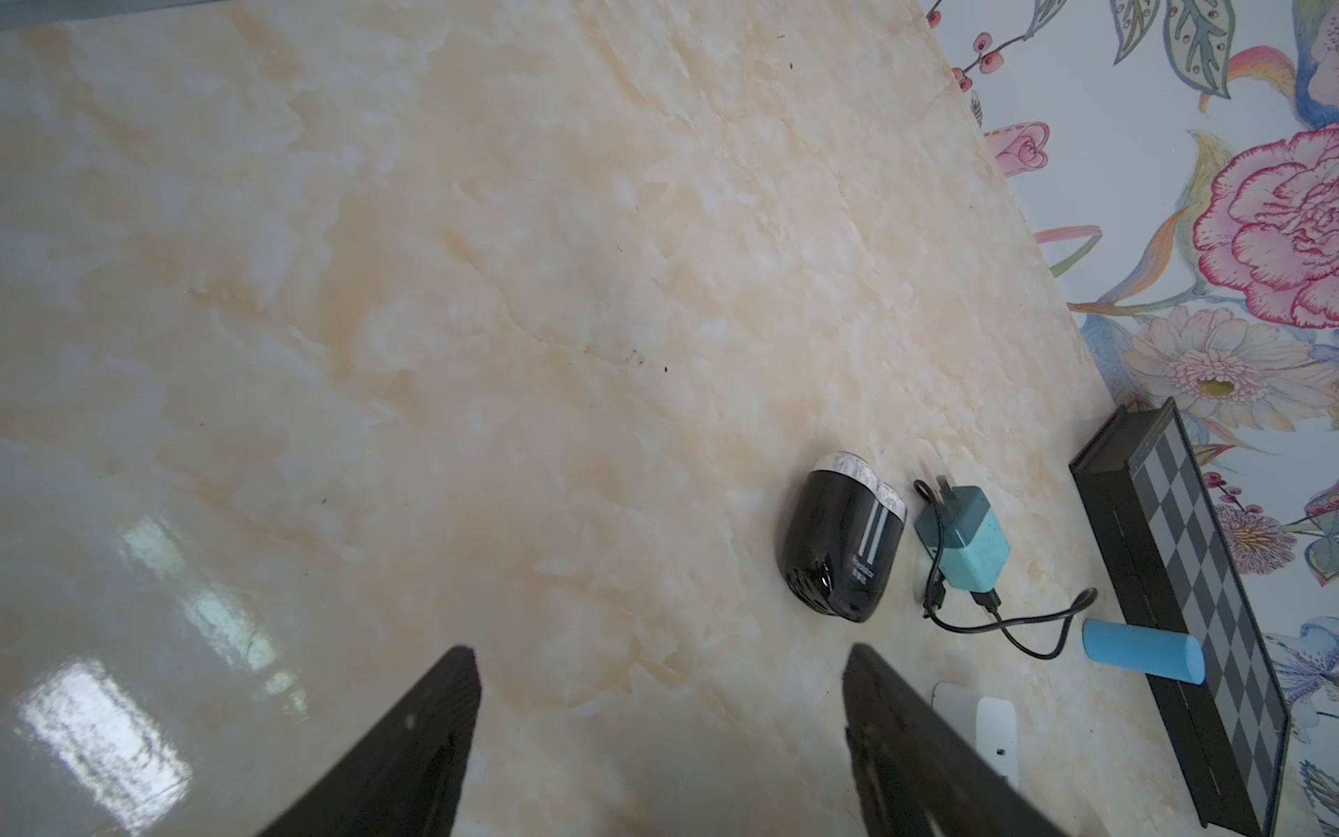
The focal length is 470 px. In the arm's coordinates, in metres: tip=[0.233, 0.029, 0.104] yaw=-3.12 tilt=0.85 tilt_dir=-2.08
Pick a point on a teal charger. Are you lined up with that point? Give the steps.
Teal charger: at (973, 536)
Going straight down, the gripper lands at: (538, 608)
Offset right in the image ≈ 0.241 m
Offset up in the image ≈ 0.022 m
Image right, in the arm's axes = (cos(yaw), sin(yaw)) = (cos(-3.12), sin(-3.12)) = (-1.000, -0.022)
Image up, in the arm's axes = (-sin(yaw), cos(yaw)) = (0.022, -1.000)
Move = offset right × image right + offset up × image up = 0.241 × (-1.000, -0.022) + 0.022 × (0.022, -1.000) = (-0.241, -0.027) m
Target = tip + move = (0.233, 0.029) + (-0.241, -0.027) = (-0.008, 0.002) m
Length of the move = √((-0.241)² + (-0.027)²) = 0.243 m
Lined up (within 0.02 m)? 0.243 ≥ 0.02, so no
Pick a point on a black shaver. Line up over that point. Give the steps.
Black shaver: at (848, 521)
Going straight down, the gripper lands at: (538, 608)
Offset right in the image ≈ 0.135 m
Offset up in the image ≈ 0.029 m
Image right, in the arm's axes = (cos(yaw), sin(yaw)) = (cos(-3.12), sin(-3.12)) = (-1.000, -0.022)
Image up, in the arm's axes = (-sin(yaw), cos(yaw)) = (0.022, -1.000)
Move = offset right × image right + offset up × image up = 0.135 × (-1.000, -0.022) + 0.029 × (0.022, -1.000) = (-0.134, -0.032) m
Target = tip + move = (0.233, 0.029) + (-0.134, -0.032) = (0.099, -0.003) m
Length of the move = √((-0.134)² + (-0.032)²) = 0.138 m
Lined up to begin with (within 0.02 m)? 0.138 ≥ 0.02, so no
